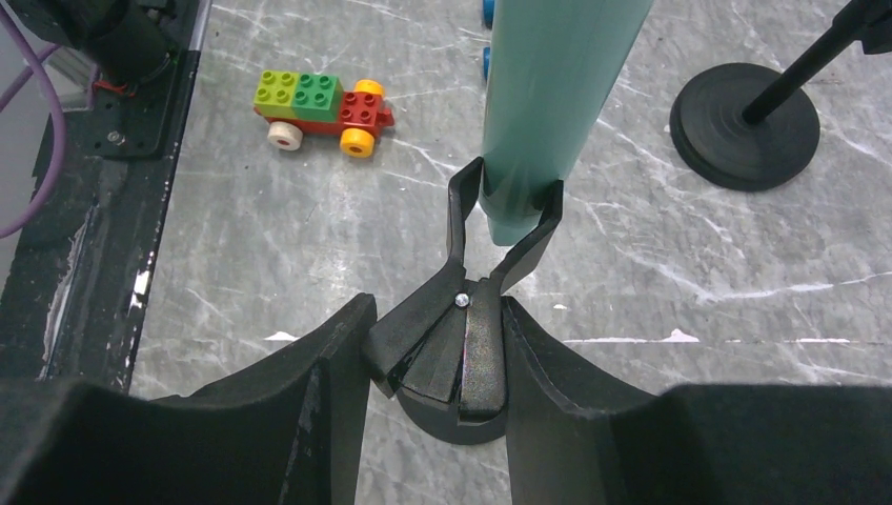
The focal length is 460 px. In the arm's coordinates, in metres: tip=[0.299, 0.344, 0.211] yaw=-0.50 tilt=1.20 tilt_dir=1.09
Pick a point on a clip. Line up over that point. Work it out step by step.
Clip: pixel (419, 335)
Going straight down, the gripper lands at: (436, 307)
Error right in the image: about -0.002 m
Error up in the image: about -0.013 m
Image right, in the arm's axes = (cos(yaw), sin(yaw)) = (cos(-0.50), sin(-0.50)) = (0.878, -0.479)
Image up, in the arm's axes = (-sin(yaw), cos(yaw)) = (0.479, 0.878)
Move = error right * image right + error up * image up = -0.002 * (0.878, -0.479) + (-0.013) * (0.479, 0.878) = (-0.008, -0.010) m
New position = tip + move = (0.299, 0.344) + (-0.008, -0.010) = (0.291, 0.334) m
Length of the move = sqrt((-0.008)^2 + (-0.010)^2) = 0.013 m
Lined up before moving (within 0.02 m)? 0.013 < 0.02, so yes
